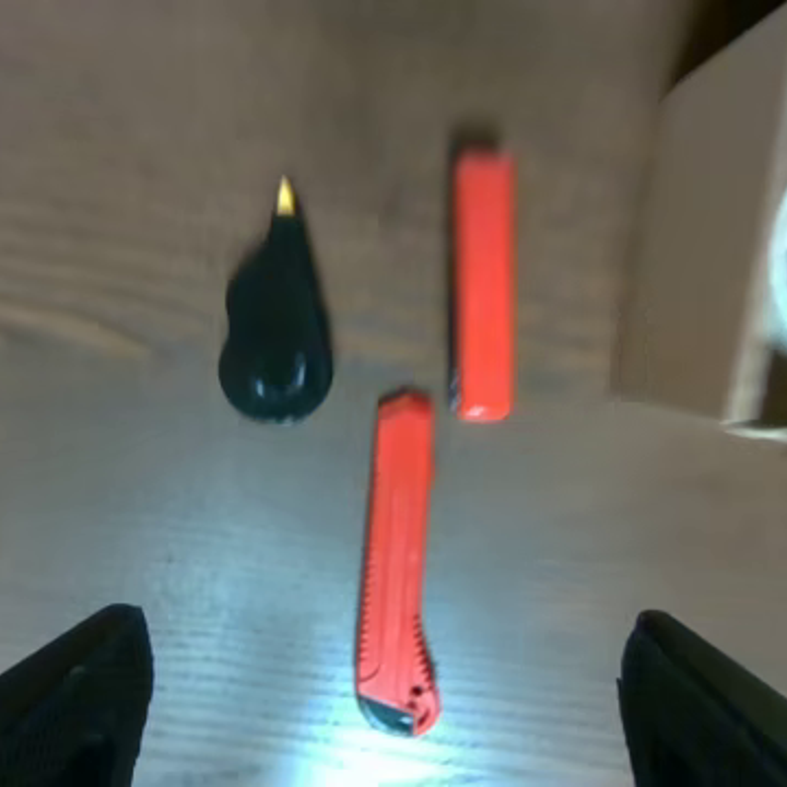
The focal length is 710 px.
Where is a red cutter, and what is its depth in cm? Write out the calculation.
Position in the image: (394, 676)
Endpoints: (397, 394), (397, 733)
Span in pixels = 733 − 394 = 339 px
Actual span ≈ 14.8 cm
Distance = focal length × actual span / span in pixels = 710 × 14.8 / 339 = 31.0 cm
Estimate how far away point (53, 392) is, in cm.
30.2
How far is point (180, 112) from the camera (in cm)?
29.5
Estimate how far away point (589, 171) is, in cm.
30.6
